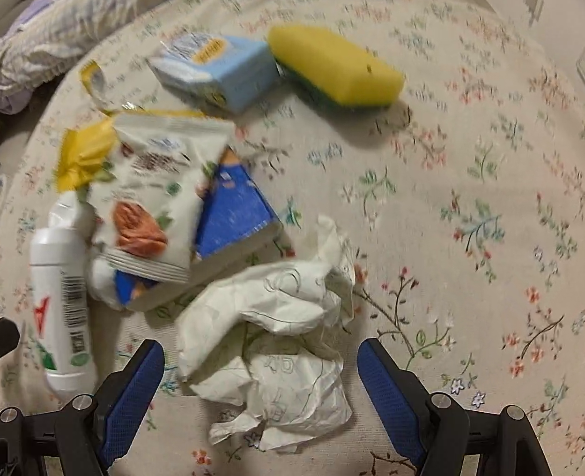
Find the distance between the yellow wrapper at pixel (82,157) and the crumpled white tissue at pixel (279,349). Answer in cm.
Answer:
That's roughly 16.9 cm.
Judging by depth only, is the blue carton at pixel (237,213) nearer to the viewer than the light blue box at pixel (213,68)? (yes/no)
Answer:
yes
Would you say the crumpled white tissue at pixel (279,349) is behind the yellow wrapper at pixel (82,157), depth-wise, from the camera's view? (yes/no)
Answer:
no
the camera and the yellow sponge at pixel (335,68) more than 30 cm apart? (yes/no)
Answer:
no
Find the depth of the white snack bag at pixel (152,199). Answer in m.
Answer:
Close to 0.133 m.
